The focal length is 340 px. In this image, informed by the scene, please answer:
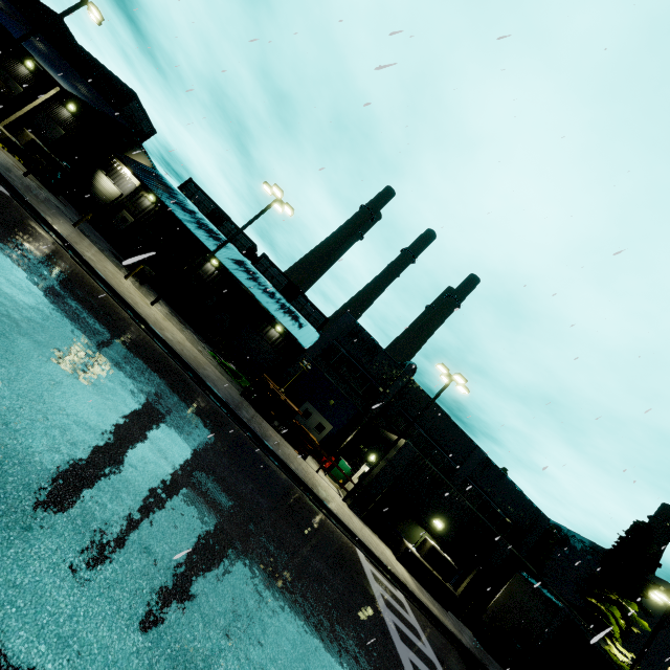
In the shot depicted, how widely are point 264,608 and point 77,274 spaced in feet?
42.2

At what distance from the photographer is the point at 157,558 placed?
14.5 ft

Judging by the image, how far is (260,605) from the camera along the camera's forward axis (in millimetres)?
5410

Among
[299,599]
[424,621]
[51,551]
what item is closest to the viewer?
[51,551]

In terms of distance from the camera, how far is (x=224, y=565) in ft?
18.0

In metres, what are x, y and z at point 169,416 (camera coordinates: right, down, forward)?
(-4.31, 2.11, 8.70)

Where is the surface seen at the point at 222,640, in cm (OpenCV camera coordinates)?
(-141, 383, 421)

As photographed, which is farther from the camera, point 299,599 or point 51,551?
point 299,599

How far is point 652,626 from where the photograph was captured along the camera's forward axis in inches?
1336

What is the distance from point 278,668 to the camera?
15.2 ft

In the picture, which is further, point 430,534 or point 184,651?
point 430,534

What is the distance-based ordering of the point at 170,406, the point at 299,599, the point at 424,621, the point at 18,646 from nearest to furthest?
the point at 18,646, the point at 299,599, the point at 170,406, the point at 424,621

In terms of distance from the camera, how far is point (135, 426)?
6.79m

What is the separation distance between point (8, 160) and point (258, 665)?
26.4 m

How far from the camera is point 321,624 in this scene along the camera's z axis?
6.55 m

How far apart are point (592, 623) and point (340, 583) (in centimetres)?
2514

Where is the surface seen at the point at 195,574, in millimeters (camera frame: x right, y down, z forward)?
(-1985, 3397, 4758)

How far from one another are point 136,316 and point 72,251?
3835 millimetres

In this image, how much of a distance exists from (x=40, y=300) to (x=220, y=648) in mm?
8150

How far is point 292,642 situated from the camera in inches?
210

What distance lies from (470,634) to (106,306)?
24.0 metres

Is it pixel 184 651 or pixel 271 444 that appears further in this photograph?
pixel 271 444

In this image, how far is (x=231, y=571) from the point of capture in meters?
5.54
